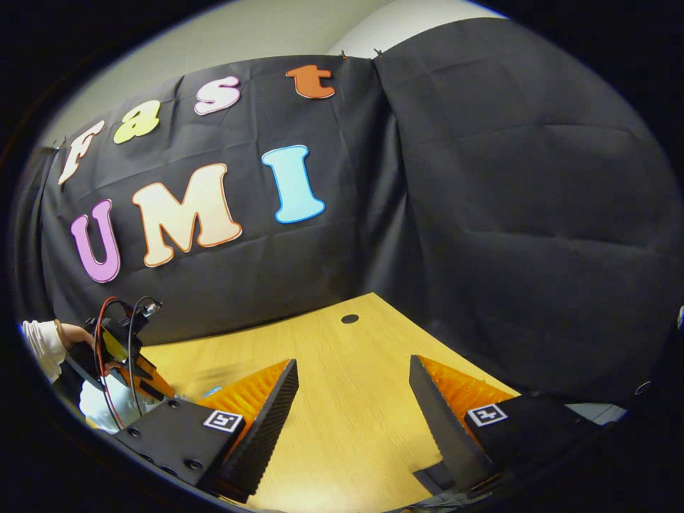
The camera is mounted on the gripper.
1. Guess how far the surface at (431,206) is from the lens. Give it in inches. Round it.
The distance between the lens and the surface at (431,206) is 30 inches.
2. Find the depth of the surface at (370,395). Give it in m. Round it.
The surface at (370,395) is at a depth of 0.36 metres.
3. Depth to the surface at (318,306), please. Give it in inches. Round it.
Looking through the camera, the surface at (318,306) is about 31 inches away.
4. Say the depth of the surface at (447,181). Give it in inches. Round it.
From the lens, the surface at (447,181) is about 26 inches away.
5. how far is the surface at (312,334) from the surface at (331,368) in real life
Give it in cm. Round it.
The segment joining the surface at (331,368) and the surface at (312,334) has a length of 18 centimetres.
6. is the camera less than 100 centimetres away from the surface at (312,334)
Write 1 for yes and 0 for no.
1
